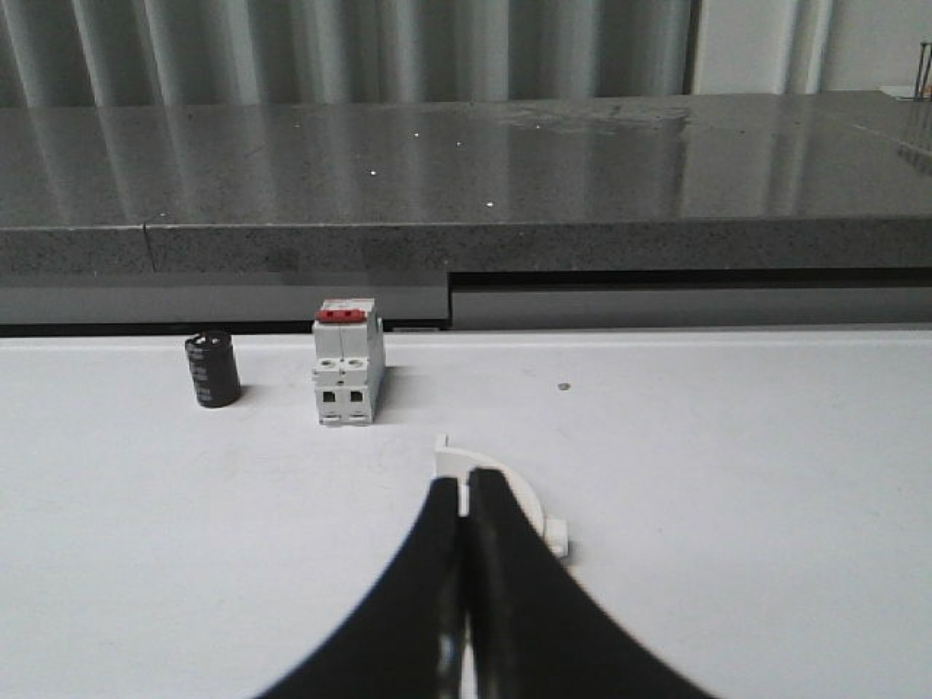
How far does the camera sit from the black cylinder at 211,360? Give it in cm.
Estimated at 48.1cm.
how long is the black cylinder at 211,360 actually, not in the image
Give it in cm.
Roughly 5.1cm at its longest.
